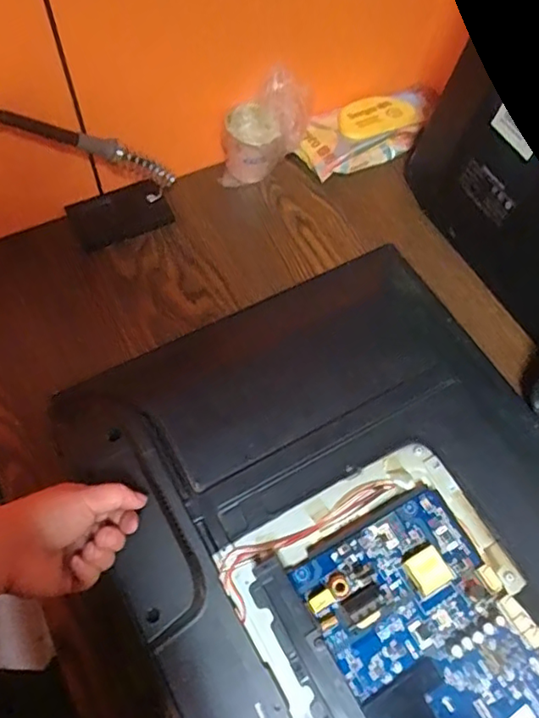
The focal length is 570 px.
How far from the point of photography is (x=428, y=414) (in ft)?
1.726

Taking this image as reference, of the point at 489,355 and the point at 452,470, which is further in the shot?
the point at 489,355

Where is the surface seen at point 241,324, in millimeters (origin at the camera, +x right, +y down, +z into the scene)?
(-28, -34, 572)

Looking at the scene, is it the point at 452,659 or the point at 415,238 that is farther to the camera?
the point at 415,238

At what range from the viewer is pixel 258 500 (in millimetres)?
488

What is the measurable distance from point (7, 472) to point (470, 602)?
41.9 cm

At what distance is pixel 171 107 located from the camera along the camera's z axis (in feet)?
1.864

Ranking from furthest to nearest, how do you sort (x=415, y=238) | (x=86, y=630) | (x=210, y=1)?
1. (x=415, y=238)
2. (x=210, y=1)
3. (x=86, y=630)

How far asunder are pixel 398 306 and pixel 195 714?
1.313 feet

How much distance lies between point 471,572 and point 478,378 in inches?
7.46

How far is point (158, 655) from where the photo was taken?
0.426 metres

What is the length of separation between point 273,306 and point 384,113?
27.9 centimetres

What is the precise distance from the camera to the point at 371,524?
47.4 centimetres

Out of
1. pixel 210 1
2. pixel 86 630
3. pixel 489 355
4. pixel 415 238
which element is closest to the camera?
pixel 86 630

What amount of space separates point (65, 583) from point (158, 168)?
0.395 metres

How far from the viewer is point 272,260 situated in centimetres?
61.2

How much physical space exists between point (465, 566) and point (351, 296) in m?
0.273

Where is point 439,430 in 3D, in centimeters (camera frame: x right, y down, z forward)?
(15.5, 6.5, 52.1)

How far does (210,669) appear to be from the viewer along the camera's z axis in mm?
426

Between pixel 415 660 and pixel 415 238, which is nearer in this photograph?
pixel 415 660

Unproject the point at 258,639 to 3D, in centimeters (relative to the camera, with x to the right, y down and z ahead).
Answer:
(-0.9, 21.8, 44.3)

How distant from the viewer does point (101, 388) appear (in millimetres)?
532

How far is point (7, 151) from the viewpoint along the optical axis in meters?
0.499
